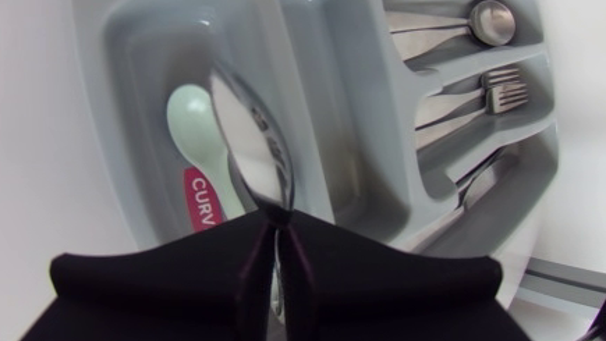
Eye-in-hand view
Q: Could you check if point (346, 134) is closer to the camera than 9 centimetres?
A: Nope
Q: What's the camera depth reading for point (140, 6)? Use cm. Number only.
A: 9.0
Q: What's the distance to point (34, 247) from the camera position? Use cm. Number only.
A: 10.4
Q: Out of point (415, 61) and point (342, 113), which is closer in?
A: point (342, 113)
